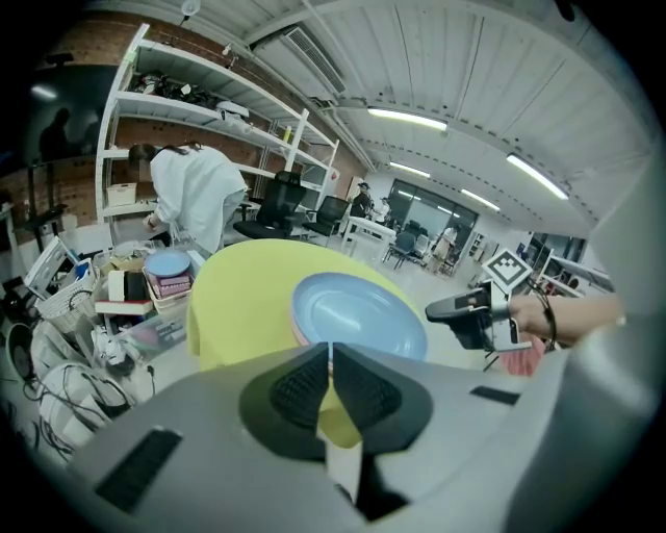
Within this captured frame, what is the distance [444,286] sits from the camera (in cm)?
334.5

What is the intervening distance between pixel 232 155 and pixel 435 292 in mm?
4157

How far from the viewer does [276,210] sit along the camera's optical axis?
5.585ft

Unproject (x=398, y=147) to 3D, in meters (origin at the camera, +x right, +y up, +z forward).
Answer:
(1.777, 3.171, 3.382)

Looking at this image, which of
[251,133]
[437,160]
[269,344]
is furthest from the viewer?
[437,160]

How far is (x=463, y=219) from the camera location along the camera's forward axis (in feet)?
13.985

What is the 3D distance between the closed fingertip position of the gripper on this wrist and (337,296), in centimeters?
21.5

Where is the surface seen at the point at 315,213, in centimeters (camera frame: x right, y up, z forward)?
(-28.6, 101.6, 290.7)

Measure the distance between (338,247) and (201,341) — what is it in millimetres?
3125

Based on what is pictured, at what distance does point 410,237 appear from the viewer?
3.168 meters

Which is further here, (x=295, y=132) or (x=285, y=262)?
(x=295, y=132)

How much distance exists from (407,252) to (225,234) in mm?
3294

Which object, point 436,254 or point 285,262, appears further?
point 436,254

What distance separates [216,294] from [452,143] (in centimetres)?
406.1

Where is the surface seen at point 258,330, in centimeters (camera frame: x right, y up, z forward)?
(-10.9, -9.6, 21.7)

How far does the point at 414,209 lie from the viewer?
4.819 m

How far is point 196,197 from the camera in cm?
74.2

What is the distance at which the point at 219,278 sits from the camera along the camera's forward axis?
281 mm

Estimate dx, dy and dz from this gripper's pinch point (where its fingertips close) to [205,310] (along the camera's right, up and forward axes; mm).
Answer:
(-204, -15, 94)

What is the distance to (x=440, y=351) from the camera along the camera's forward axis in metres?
1.388

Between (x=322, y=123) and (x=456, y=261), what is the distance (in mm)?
5702

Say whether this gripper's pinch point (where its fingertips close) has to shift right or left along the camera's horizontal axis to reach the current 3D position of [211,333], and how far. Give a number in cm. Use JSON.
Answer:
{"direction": "left", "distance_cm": 17.3}

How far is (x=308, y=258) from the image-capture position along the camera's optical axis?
20.70 inches

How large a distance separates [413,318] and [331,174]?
10.237 ft

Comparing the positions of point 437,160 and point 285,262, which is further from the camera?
point 437,160

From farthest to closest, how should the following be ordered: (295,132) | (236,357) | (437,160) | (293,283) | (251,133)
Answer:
1. (437,160)
2. (295,132)
3. (251,133)
4. (293,283)
5. (236,357)

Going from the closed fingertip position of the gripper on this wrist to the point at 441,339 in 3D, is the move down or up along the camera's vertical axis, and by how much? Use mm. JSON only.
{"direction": "down", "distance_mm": 825}
